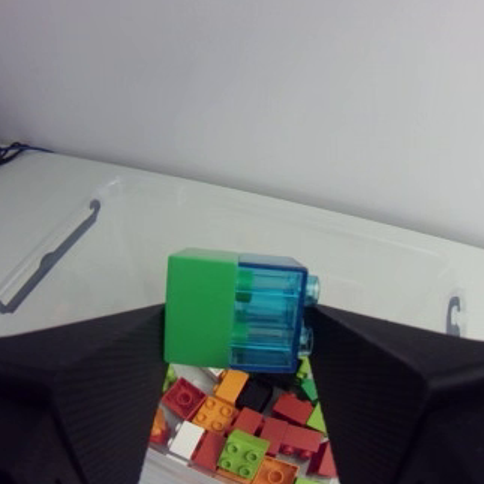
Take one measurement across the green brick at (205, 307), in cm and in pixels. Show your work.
Real span ≈ 2.1 cm
Edge pixels: (167, 305), (233, 310)
Span in the image = √((233 − 167)² + (310 − 305)²) = 66 px
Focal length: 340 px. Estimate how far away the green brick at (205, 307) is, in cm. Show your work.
Distance from the camera = focal length × real span ÷ span in the image = 340 × 2.1 ÷ 66 = 10.8 cm
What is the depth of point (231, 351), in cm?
10.6
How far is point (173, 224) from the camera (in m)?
0.272
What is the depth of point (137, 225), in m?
0.289
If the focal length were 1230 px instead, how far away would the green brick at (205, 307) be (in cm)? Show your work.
Distance from the camera = focal length × real span ÷ span in the image = 1230 × 2.1 ÷ 66 = 39.1 cm
